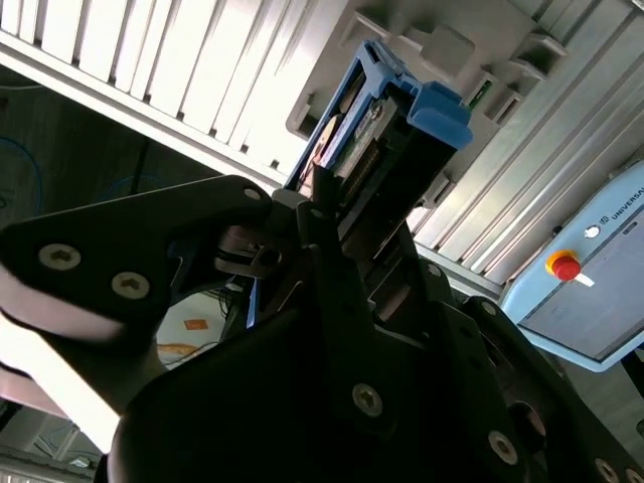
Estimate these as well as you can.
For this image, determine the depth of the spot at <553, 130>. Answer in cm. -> 44.0 centimetres
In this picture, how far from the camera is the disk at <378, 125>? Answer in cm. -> 13.5 centimetres
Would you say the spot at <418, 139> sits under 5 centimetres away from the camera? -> Nope
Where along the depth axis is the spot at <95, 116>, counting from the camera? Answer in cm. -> 127.0 centimetres
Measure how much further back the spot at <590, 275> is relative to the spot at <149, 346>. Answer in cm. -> 42.6 centimetres
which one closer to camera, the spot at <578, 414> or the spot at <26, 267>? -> The spot at <26, 267>
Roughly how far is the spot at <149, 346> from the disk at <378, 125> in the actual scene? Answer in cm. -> 10.0 centimetres
